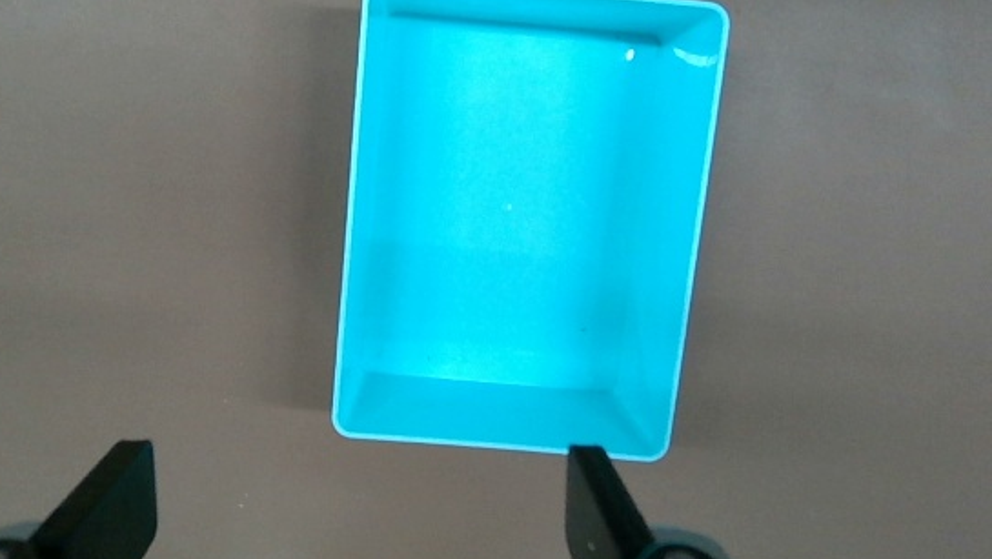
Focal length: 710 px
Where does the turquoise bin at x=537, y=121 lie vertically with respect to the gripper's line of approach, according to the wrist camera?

That's 80 mm up, gripper frame.

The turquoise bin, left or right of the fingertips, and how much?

114 mm right.

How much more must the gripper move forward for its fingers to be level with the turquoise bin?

About 414 mm, forward only.

